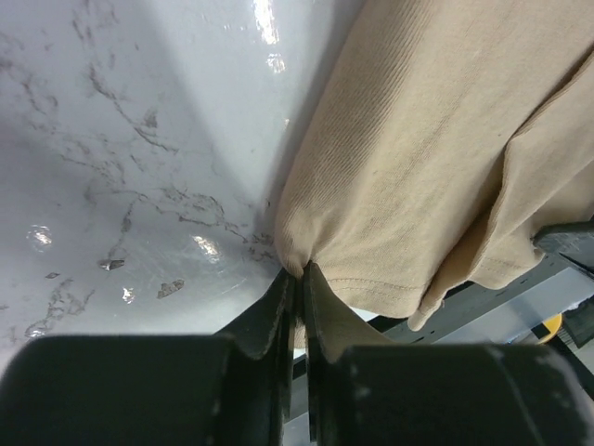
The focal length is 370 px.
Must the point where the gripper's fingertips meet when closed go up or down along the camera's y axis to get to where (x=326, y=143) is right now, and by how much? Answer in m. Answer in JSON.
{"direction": "up", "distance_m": 0.041}

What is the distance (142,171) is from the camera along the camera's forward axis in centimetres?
8.6

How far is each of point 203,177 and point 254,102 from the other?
0.079ft

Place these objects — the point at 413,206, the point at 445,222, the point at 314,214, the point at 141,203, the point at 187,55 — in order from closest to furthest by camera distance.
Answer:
the point at 187,55 < the point at 141,203 < the point at 314,214 < the point at 413,206 < the point at 445,222

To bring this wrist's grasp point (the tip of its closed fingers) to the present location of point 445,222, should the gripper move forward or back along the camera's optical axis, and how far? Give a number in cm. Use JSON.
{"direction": "forward", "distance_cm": 1.9}

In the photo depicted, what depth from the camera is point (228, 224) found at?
11.3 centimetres

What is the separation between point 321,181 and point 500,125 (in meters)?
0.075

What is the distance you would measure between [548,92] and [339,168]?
0.086m

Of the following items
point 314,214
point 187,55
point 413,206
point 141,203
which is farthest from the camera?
point 413,206

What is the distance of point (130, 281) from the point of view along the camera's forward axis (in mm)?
113

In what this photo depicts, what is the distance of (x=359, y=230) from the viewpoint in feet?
0.460

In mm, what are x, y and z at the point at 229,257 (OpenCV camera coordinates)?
(-25, 12, 126)

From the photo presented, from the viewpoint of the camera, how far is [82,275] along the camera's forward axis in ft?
0.336

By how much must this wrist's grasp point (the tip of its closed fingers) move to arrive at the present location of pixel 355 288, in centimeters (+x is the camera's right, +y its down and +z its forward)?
(2.7, 1.2, 2.4)

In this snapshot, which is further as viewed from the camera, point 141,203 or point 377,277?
point 377,277

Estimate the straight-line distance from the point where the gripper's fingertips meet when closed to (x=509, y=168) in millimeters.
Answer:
98

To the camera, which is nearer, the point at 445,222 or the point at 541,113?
the point at 541,113

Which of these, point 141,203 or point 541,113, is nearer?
point 141,203

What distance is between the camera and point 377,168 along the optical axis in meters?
0.117

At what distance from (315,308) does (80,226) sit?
6.3cm

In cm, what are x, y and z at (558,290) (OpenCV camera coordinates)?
(35.9, 9.2, 50.4)

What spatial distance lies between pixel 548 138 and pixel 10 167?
0.586 ft

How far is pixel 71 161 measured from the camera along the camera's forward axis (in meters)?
0.076

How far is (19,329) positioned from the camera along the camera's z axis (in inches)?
4.23

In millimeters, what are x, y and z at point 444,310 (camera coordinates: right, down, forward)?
(121, 73, 308)

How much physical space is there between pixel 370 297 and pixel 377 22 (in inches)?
5.26

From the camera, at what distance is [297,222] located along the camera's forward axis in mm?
117
